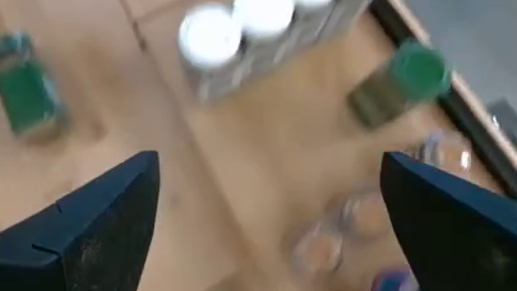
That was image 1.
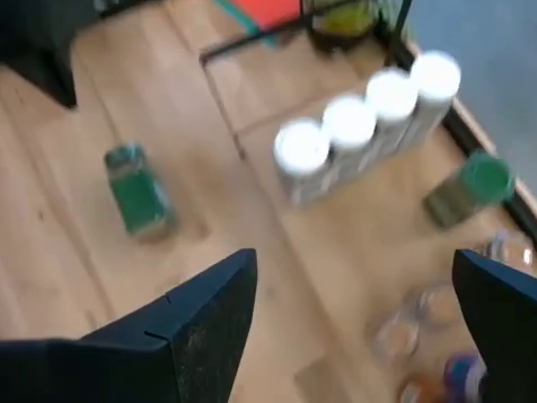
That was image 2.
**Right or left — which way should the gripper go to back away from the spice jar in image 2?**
right

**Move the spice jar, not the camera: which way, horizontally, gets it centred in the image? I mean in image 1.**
right

